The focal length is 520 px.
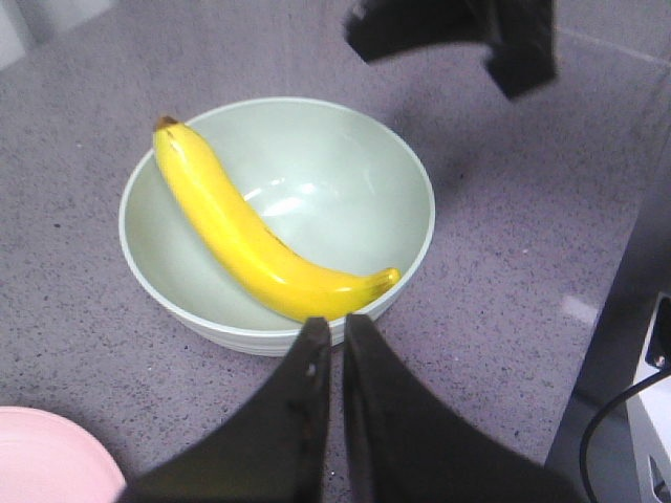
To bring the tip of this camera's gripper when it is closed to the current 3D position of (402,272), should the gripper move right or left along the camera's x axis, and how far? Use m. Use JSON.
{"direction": "right", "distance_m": 0.041}

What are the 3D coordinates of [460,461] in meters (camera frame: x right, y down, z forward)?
(0.014, 0.026, 0.059)

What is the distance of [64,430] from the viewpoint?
306mm

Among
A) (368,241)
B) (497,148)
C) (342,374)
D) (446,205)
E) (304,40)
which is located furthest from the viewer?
(304,40)

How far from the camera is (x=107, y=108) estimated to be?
20.20 inches

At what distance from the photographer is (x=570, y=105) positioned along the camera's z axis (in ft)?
1.796

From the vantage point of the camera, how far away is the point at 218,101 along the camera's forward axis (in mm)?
529

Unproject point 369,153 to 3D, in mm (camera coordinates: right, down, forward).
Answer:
(25, -58, 386)

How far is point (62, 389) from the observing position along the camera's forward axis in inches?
13.33

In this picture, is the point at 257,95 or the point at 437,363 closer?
the point at 437,363

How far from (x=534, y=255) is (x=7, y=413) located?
38.7 centimetres

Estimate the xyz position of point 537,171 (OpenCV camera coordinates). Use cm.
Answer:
(18.8, -5.5, 48.5)

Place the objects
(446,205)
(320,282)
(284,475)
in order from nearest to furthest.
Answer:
1. (284,475)
2. (320,282)
3. (446,205)

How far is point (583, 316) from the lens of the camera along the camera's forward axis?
39.2cm

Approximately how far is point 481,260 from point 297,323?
16.2cm

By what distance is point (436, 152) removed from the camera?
1.627 ft

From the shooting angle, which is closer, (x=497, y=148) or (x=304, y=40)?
(x=497, y=148)

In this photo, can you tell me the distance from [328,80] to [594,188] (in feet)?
0.941

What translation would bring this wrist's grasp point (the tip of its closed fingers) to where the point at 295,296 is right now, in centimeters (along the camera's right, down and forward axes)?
(-2.6, 1.0, 22.0)

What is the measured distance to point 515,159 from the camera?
49.4cm

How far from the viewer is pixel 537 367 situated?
1.198 ft

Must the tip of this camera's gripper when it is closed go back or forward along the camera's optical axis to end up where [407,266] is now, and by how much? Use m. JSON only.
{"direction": "forward", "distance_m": 0.200}

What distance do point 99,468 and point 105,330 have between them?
101 mm

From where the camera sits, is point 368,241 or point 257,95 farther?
point 257,95

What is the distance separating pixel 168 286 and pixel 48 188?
20.9 centimetres

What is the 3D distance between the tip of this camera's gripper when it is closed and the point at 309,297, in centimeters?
22.0

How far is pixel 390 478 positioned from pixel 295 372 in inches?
1.30
